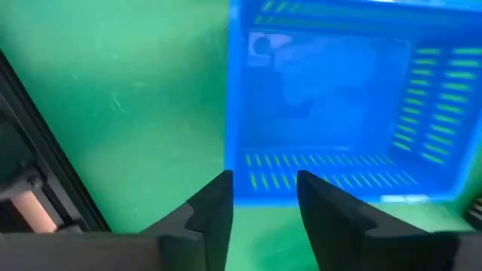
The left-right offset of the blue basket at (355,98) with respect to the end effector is 7.6 cm to the right.
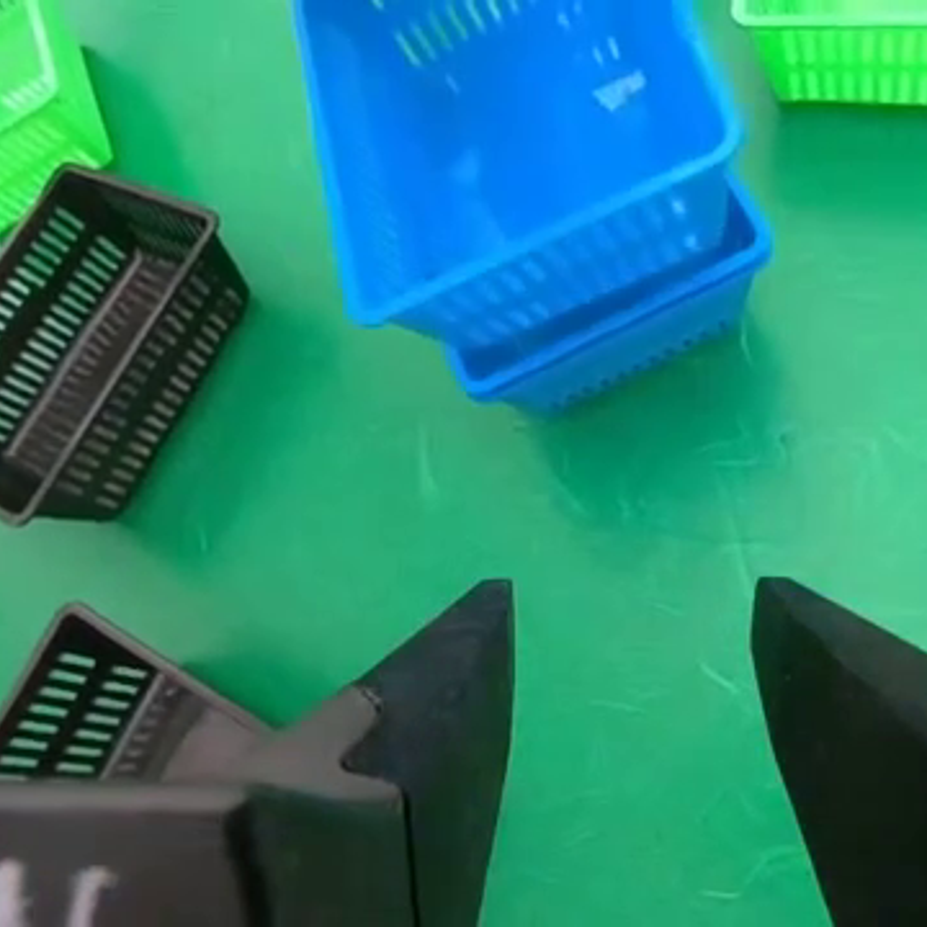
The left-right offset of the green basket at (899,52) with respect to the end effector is 11.6 cm to the right.
